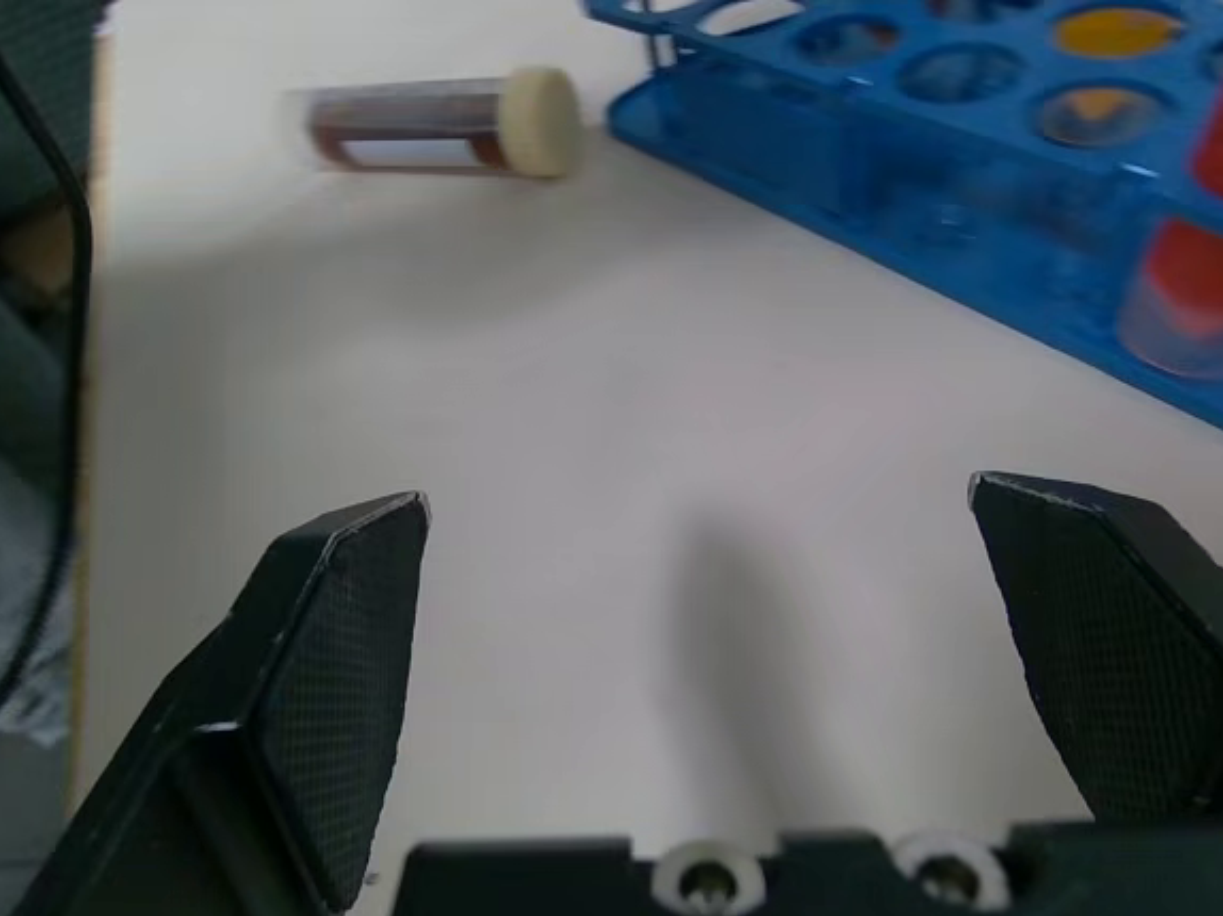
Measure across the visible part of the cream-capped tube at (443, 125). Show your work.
Actual size: about 2.7 cm
Edge pixels: (443, 82), (443, 171)
Apparent size = 171 - 82 = 89 px
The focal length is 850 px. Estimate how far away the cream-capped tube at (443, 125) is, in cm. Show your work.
Distance from the camera = focal length * actual size / apparent size = 850 * 2.7 / 89 = 25.8 cm
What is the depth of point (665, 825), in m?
0.143
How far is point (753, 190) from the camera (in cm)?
24.0
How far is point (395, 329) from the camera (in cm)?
24.6
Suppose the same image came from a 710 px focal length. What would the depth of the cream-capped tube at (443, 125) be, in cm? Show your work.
Distance from the camera = focal length * actual size / apparent size = 710 * 2.7 / 89 = 21.5 cm
